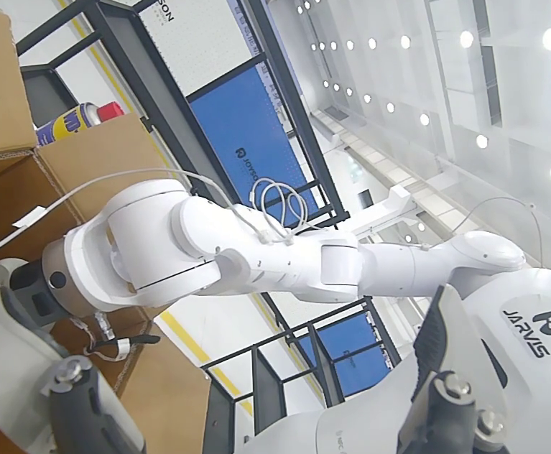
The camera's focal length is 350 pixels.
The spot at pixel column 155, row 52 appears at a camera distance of 1.08 metres.
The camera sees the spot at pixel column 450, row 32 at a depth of 5.46 metres.
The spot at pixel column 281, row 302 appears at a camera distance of 3.55 metres.
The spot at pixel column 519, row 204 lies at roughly 5.25 metres from the camera.
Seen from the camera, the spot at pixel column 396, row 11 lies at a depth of 6.10 metres.
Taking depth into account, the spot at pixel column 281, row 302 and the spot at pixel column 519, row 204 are 4.18 metres apart.
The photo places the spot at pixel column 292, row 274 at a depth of 0.38 metres.
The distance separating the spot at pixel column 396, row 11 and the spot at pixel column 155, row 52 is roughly 6.33 metres.
